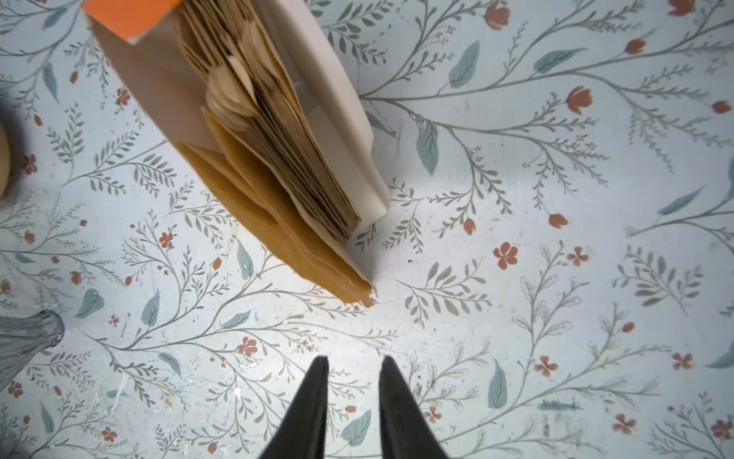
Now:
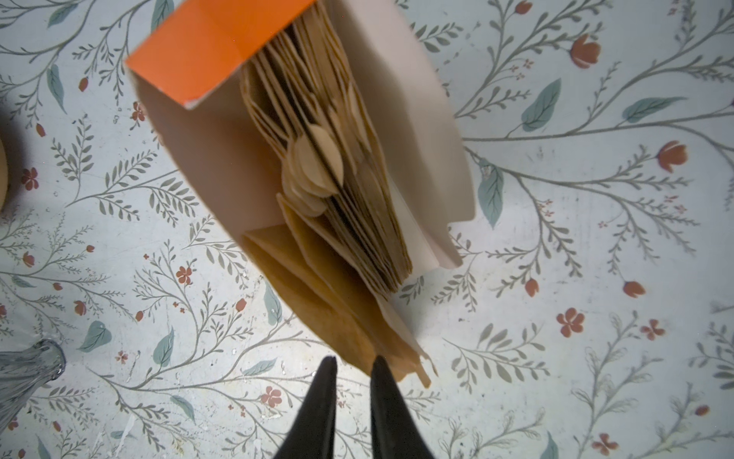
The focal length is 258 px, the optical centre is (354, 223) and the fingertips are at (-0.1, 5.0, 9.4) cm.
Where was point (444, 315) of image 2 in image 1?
[395, 258]
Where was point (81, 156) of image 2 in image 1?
[73, 140]
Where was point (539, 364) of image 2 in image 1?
[481, 296]
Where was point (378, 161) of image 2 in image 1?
[289, 89]
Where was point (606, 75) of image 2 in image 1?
[516, 35]
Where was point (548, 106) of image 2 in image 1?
[470, 65]
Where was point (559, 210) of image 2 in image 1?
[487, 155]
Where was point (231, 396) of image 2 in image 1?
[212, 348]
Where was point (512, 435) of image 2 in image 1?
[463, 365]
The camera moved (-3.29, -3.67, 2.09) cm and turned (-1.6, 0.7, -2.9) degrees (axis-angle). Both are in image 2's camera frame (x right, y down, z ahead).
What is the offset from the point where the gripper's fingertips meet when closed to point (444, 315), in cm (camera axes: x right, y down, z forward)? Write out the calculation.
Match in image 1: (395, 258)
Lens distortion: small
Without the rotation = (395, 258) rotated by (1.6, -0.7, 2.9) degrees = (390, 253)
Shift in y = 253 - 315 = -62 px
Pixels from centre = 253 - 223 = 30 px
Depth = (focal length × move down - pixels from centre × move ahead) / shift = (258 × (-3.67) - 30 × 2.09) / (-62) = (-946.86 - 62.7) / (-62) = -1009.56 / (-62) = 16.3 cm
Right of the camera ≈ 5.7 cm
Down from the camera ≈ 5.4 cm
Offset = (right, down, depth) - fingertips = (5.7, 5.4, 16.3) - (-0.1, 5.0, 9.4) = (5.8, 0.4, 6.9) cm
Between the fingers? no
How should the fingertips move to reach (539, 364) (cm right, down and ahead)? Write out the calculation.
Match in image 1: (481, 296)
Lens distortion: small
Without the rotation = (481, 296) rotated by (1.6, -0.7, 2.9) degrees = (473, 294)
Shift in y = 294 - 364 = -70 px
Pixels from centre = 294 - 223 = 71 px
Depth = (focal length × move down - pixels from centre × move ahead) / shift = (258 × (-3.67) - 71 × 2.09) / (-70) = (-946.86 - 148.39) / (-70) = -1095.25 / (-70) = 15.6 cm
Right of the camera ≈ 11.2 cm
Down from the camera ≈ 7.9 cm
Offset = (right, down, depth) - fingertips = (11.2, 7.9, 15.6) - (-0.1, 5.0, 9.4) = (11.3, 2.9, 6.2) cm
Between the fingers? no
